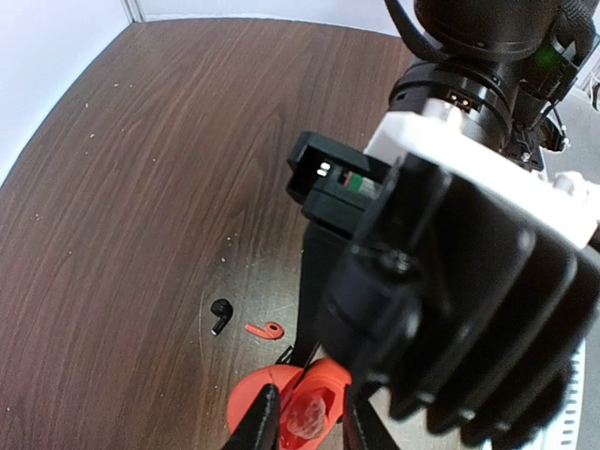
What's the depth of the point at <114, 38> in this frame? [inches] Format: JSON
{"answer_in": 19}
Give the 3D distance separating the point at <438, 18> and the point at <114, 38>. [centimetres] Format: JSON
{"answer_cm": 69}
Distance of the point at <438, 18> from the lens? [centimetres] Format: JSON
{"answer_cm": 9}
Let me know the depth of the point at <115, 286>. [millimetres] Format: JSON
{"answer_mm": 277}
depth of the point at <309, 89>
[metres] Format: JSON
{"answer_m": 0.39}
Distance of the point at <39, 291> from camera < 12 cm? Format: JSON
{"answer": false}
